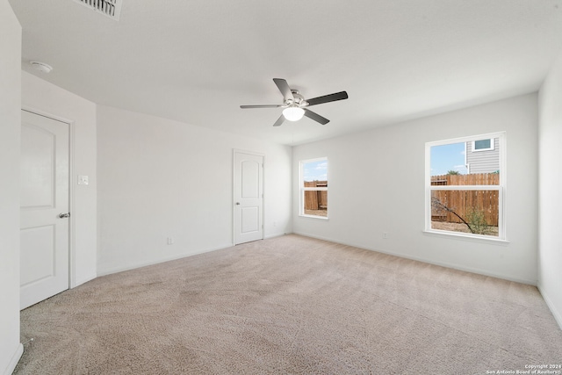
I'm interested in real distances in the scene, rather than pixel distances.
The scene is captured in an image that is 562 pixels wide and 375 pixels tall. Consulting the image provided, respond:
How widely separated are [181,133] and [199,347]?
10.9 feet

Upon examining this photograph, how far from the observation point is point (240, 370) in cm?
149

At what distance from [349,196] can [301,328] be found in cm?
327

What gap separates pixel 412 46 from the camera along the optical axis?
1.84 metres

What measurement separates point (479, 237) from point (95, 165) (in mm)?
5608

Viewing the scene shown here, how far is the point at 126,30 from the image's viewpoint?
1.67 m

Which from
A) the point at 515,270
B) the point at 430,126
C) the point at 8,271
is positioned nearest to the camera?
the point at 8,271

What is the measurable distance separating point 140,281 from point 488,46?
451 centimetres

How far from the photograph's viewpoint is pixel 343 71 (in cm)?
223

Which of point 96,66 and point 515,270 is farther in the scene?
point 515,270

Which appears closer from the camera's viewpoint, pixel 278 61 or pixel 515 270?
pixel 278 61

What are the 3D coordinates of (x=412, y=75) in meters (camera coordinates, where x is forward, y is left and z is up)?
(2.32, -1.41, 1.20)

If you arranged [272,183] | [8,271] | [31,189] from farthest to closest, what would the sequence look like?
[272,183]
[31,189]
[8,271]

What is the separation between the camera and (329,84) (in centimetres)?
249

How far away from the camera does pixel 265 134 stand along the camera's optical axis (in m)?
4.73

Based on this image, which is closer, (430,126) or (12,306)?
(12,306)

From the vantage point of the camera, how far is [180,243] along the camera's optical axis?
12.7ft

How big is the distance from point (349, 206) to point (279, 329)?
10.8 feet

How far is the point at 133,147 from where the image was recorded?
11.1ft

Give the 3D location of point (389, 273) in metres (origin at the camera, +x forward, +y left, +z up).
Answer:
(3.17, -1.59, -1.26)

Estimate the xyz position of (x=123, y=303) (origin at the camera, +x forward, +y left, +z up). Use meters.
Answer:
(2.33, 1.70, -1.25)

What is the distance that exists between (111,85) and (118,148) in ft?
3.42

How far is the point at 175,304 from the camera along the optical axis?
2322 millimetres
